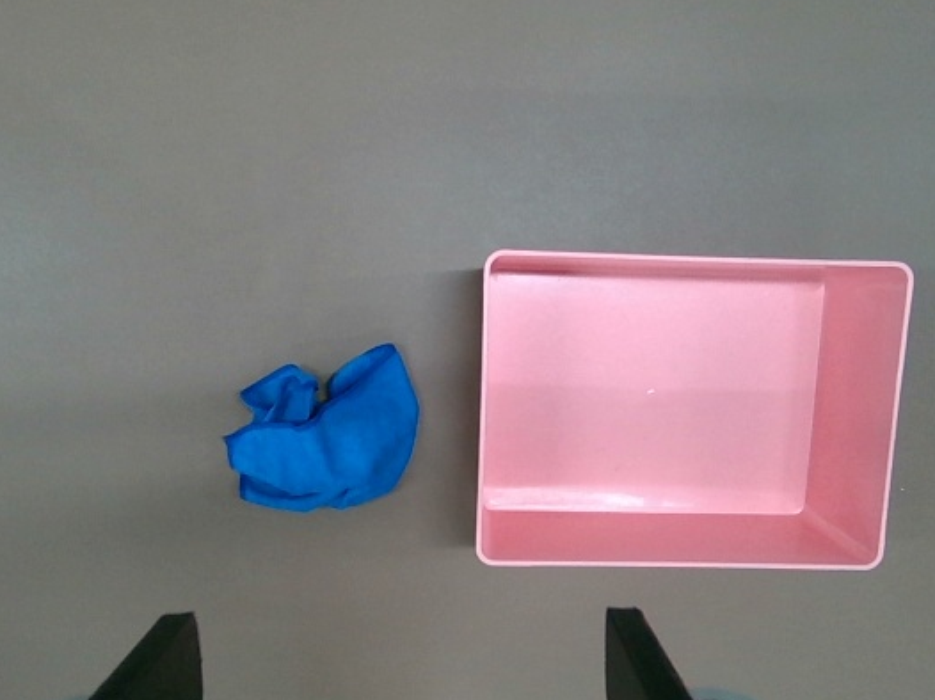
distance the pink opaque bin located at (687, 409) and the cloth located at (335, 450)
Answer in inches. I get 12.4 inches.
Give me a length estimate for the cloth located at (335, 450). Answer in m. Looks like 0.169 meters.
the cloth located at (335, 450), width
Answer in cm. Approximately 11.8 centimeters.
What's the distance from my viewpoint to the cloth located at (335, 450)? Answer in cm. Roughly 58.1 centimeters from the viewpoint.
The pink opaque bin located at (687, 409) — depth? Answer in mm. 619 millimeters, roughly.
